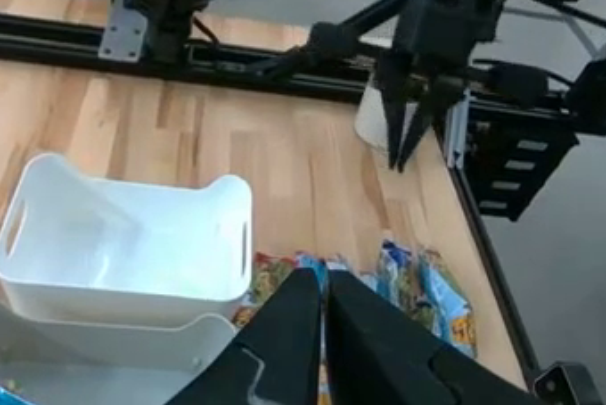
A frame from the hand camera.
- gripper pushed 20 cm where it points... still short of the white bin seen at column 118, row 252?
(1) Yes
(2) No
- (1)
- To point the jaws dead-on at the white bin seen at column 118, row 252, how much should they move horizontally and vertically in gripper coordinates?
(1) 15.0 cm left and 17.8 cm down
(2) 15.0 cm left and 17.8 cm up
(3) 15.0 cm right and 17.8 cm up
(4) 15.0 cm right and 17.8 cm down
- (1)
